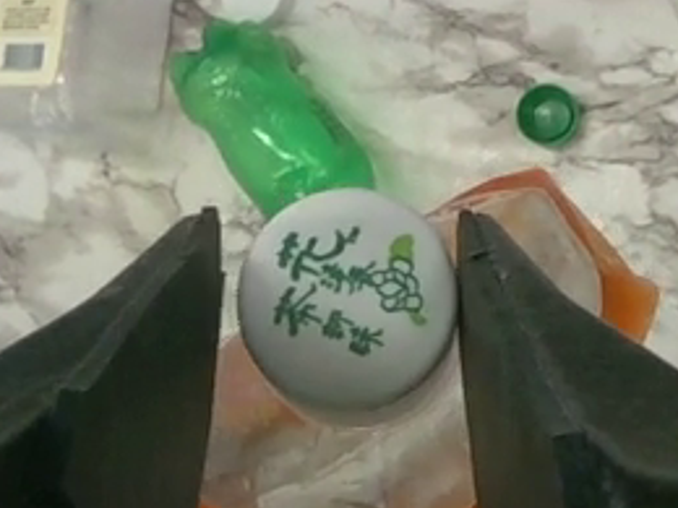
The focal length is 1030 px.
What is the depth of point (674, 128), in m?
0.485
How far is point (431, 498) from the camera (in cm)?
16.8
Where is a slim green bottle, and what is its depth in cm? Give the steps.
Location: (282, 144)
Edge pixels: (222, 157), (311, 90)
Size in pixels = sqrt((311 - 222)^2 + (157 - 90)^2) = 111 px
Actual size: about 5.6 cm
Distance from the camera = focal length * actual size / size in pixels = 1030 * 5.6 / 111 = 52.0 cm
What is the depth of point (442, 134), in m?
0.528
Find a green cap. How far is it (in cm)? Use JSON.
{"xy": [551, 113], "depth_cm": 49.8}
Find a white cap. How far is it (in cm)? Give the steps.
Location: (348, 280)
Edge pixels: (269, 380), (428, 222)
Size in pixels = sqrt((428 - 269)^2 + (380 - 222)^2) = 224 px
Actual size: about 2.9 cm
Distance from the camera = focal length * actual size / size in pixels = 1030 * 2.9 / 224 = 13.3 cm
